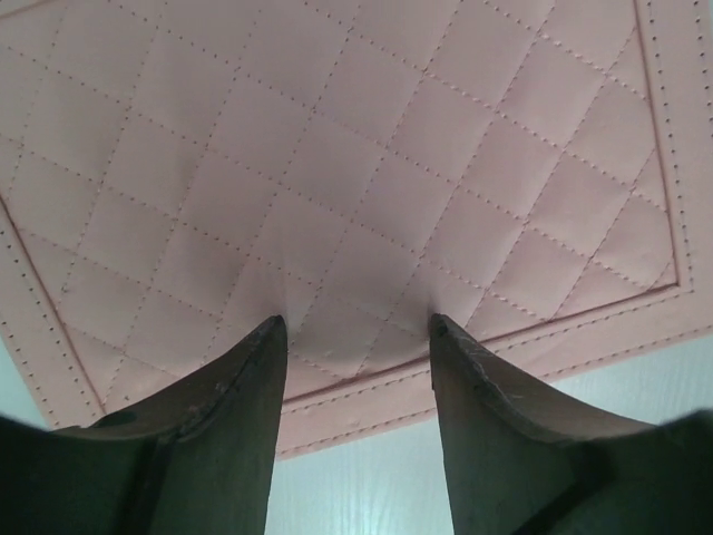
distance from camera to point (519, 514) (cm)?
6.4

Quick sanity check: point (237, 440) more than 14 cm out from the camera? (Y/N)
N

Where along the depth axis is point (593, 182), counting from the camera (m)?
0.147

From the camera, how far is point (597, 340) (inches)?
6.3

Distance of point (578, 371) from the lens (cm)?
16.2

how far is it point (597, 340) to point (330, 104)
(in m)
0.116

